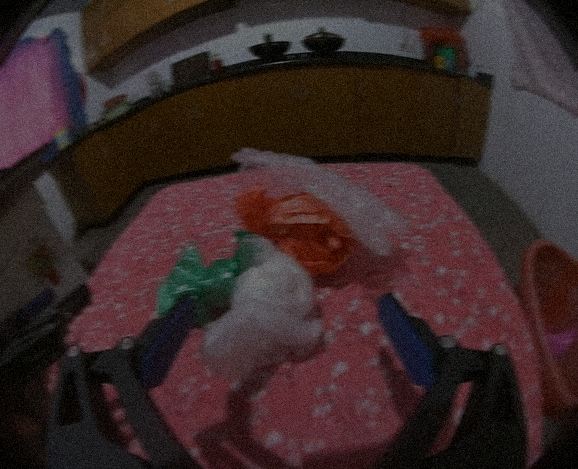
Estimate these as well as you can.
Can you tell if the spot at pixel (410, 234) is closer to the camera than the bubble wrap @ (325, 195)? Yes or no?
no
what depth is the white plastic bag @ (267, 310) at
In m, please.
0.127
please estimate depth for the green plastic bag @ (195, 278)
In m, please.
0.174
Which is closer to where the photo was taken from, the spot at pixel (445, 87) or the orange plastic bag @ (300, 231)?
orange plastic bag @ (300, 231)
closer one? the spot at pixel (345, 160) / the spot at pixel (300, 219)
spot at pixel (300, 219)
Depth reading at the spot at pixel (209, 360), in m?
0.107
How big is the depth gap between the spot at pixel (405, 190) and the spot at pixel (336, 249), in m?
0.114
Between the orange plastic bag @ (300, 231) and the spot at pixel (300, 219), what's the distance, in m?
0.010
